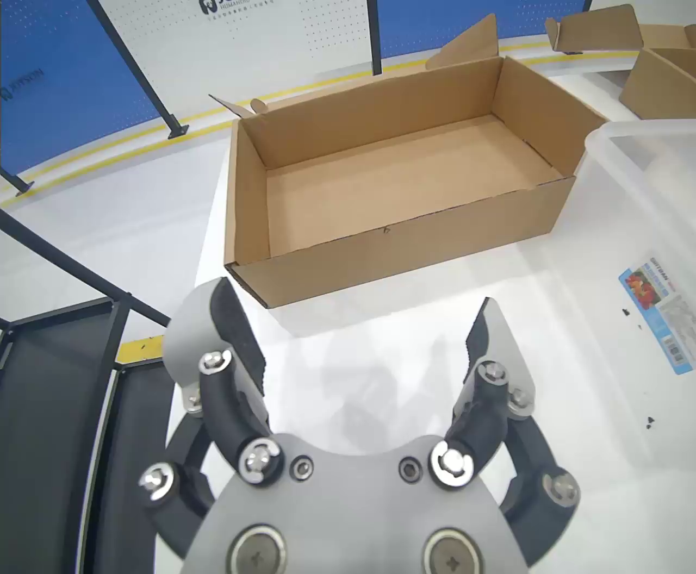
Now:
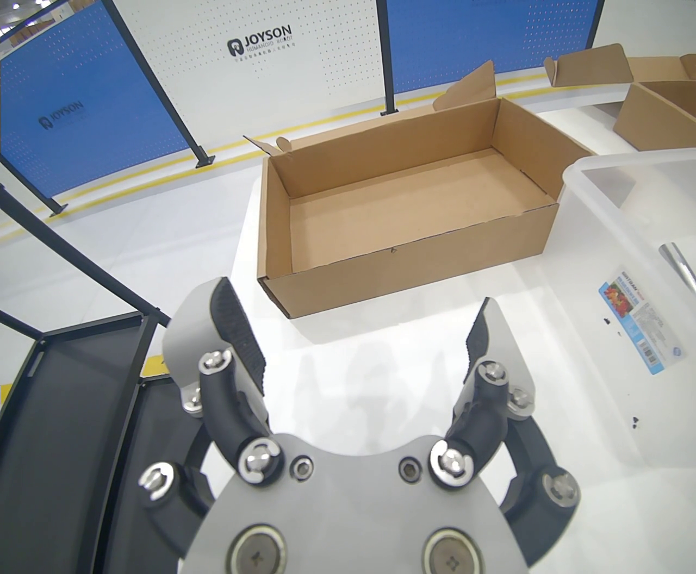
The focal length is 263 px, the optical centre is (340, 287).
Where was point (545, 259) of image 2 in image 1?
[553, 239]
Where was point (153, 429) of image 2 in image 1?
[136, 417]
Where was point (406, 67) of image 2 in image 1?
[395, 29]
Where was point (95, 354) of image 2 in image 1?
[65, 344]
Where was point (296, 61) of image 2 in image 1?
[276, 19]
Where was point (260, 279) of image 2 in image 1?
[227, 266]
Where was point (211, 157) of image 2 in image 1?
[184, 127]
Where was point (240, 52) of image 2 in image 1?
[213, 10]
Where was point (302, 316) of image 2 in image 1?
[282, 305]
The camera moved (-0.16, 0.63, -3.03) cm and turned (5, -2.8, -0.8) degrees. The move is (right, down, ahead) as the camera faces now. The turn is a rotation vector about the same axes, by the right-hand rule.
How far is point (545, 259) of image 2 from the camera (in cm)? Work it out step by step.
In image 1: (553, 239)
Lens distortion: too large to triangulate
Depth by eye ~ 24.1 cm
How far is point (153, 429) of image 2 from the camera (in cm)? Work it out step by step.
In image 1: (136, 417)
Lens distortion: too large to triangulate
Depth by eye ~ 69.4 cm
